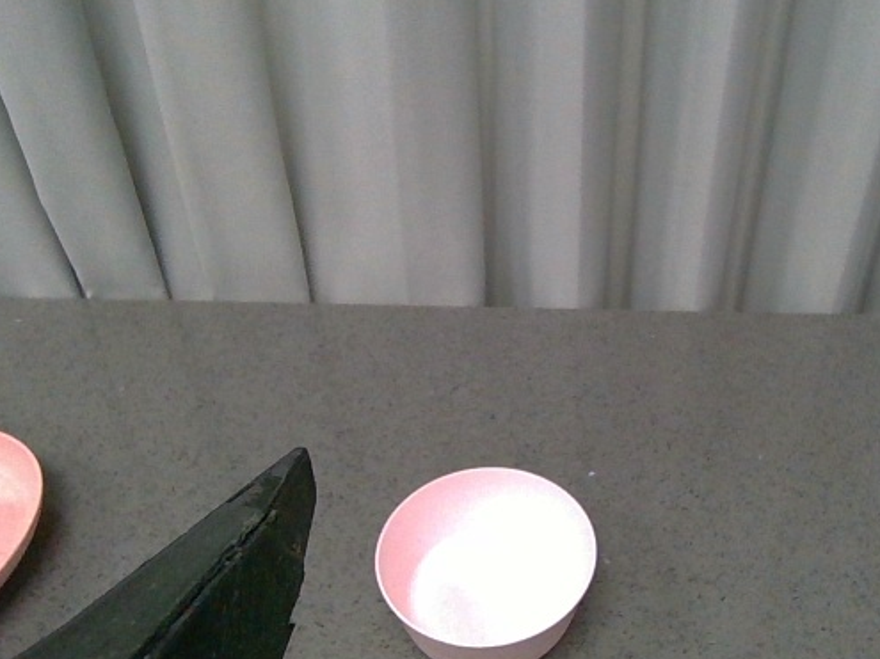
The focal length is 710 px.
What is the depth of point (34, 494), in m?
0.461
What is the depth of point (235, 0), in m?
0.556
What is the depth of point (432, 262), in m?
0.694
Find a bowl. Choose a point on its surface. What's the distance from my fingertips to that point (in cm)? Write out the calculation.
Where the fingertips would meet: pixel (588, 465), depth ~ 10.0 cm
Bowl: pixel (486, 551), depth ~ 43.8 cm
Ahead = object depth - fingertip depth = 43.8 - 10.0 = 33.8 cm
Right of the fingertips ~ -3.7 cm
Down from the fingertips ~ 12.9 cm
Total distance = sqrt(ahead**2 + right**2 + down**2) = sqrt(33.8**2 + (-3.7)**2 + 12.9**2) = 36.4 cm
